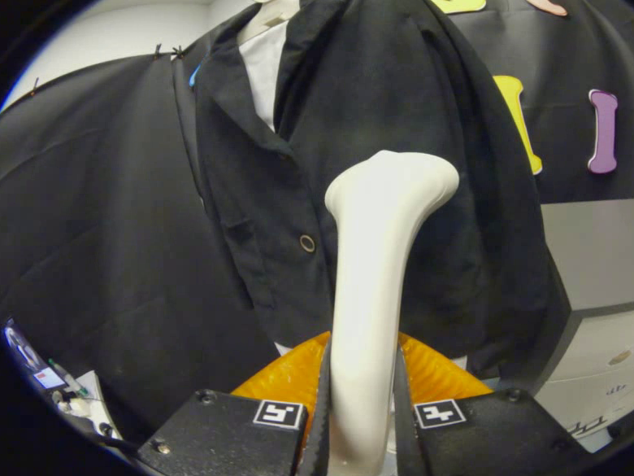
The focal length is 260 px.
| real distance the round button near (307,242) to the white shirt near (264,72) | 27 cm |
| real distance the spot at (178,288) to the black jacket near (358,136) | 92 cm |
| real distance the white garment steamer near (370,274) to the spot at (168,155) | 101 cm |
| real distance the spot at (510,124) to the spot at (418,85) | 11 cm |
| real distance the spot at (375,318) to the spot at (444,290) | 18 cm |
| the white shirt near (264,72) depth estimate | 28 cm |
